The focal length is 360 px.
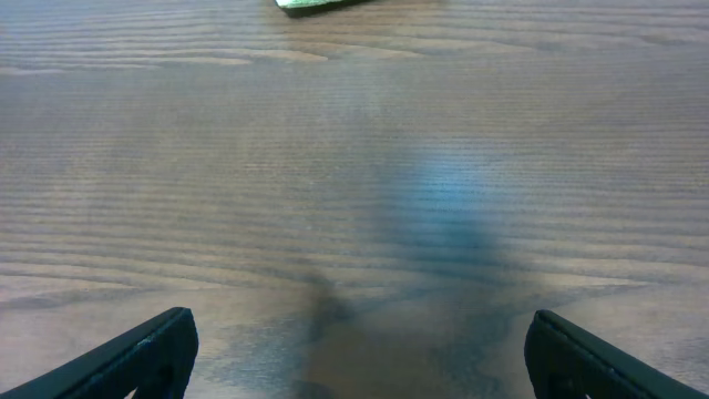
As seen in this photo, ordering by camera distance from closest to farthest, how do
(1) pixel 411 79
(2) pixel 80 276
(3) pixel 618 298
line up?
(3) pixel 618 298 < (2) pixel 80 276 < (1) pixel 411 79

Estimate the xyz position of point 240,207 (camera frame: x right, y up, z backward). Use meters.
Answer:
(-0.071, -0.005, -0.221)

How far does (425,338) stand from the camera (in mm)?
176

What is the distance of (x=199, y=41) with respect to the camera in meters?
0.308

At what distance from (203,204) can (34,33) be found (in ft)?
0.918

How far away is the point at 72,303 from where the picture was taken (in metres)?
0.198

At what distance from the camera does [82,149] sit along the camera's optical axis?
256 mm

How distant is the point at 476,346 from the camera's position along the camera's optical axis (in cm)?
17.2

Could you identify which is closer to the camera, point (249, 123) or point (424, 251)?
point (424, 251)

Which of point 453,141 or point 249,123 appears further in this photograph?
point 249,123

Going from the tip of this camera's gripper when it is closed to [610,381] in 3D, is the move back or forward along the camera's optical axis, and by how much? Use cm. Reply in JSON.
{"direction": "back", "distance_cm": 3.1}

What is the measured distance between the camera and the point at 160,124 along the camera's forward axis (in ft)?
0.859

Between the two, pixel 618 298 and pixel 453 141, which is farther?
pixel 453 141

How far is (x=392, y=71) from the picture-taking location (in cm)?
27.1

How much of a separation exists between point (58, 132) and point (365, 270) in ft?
0.834

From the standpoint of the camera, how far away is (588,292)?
181 mm

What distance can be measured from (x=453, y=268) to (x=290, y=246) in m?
0.091

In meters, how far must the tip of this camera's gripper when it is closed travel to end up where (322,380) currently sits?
0.092

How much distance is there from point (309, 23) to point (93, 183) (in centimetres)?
20.8

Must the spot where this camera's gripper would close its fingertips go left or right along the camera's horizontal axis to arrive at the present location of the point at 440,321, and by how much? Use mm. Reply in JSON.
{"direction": "right", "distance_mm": 42}

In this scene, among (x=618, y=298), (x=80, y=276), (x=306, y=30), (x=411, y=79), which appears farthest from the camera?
(x=306, y=30)

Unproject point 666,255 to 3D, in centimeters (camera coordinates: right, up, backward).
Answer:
(16.3, -2.9, -18.7)

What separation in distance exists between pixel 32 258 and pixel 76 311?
52mm

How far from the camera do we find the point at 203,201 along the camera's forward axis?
8.88 inches

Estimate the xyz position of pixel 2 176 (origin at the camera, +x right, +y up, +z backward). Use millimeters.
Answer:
(-246, 16, -248)

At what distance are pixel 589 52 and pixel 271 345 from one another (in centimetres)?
29.6

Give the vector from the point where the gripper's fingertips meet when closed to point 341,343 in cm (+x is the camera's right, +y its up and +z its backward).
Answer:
(-0.7, -3.7, -8.2)
